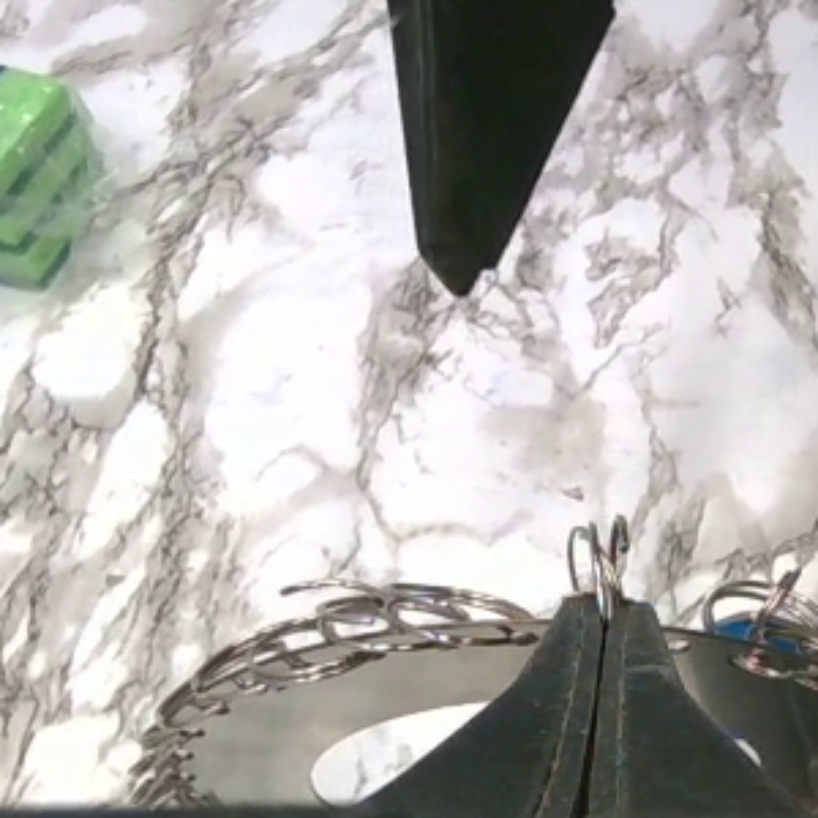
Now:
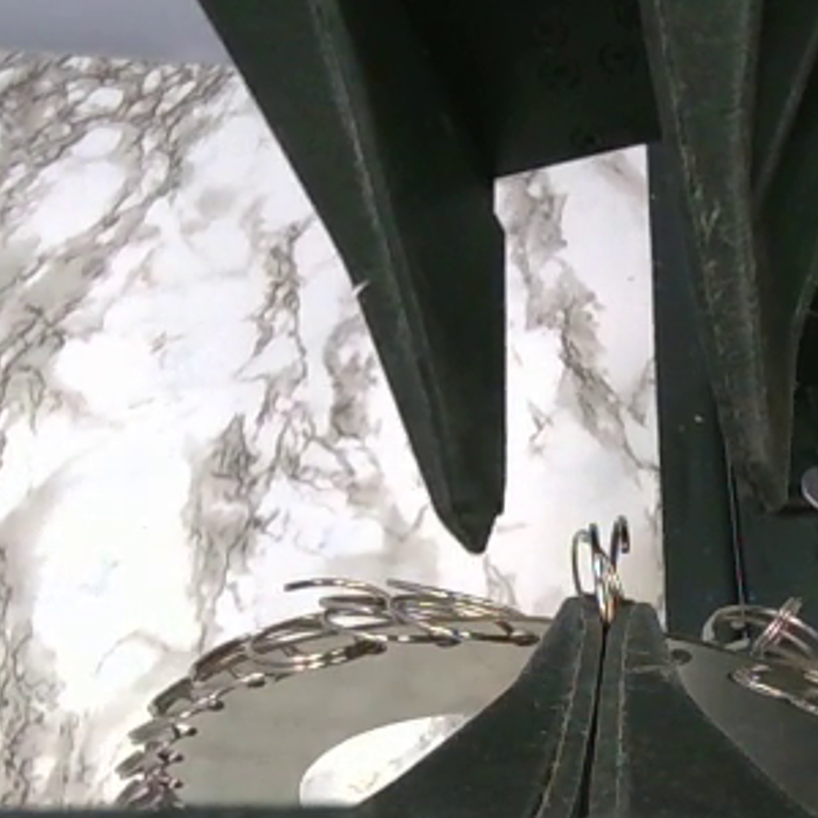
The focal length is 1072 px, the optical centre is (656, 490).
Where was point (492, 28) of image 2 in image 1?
out of view
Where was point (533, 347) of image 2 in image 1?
[731, 225]
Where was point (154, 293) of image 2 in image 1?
[359, 120]
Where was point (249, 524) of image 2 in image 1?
[421, 360]
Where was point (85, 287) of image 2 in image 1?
[295, 106]
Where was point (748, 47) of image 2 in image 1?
moved
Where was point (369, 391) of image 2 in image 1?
[558, 246]
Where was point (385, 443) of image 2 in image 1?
[567, 299]
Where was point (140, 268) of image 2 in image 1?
[350, 94]
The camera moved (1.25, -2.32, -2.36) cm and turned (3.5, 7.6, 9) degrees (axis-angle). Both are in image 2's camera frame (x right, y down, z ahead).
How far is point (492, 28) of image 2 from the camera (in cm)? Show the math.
Match in image 1: out of view, so can't triangulate
Estimated depth ≈ 16.9 cm
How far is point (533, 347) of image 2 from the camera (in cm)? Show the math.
Match in image 1: (731, 225)
Lens distortion: small
With the camera's turn undone = (731, 225) rotated by (-3.5, -7.6, -9) degrees = (552, 296)
Parallax in y = 296 - 347 = -51 px
Pixels from centre = 296 - 490 = -194 px
Depth = (focal length · move down - pixels from centre · move ahead) / parallax = (1072 · (-2.32) - (-194) · (-2.36)) / (-51) = (-2487.04 - 457.84) / (-51) = -2944.88 / (-51) = 57.7 cm
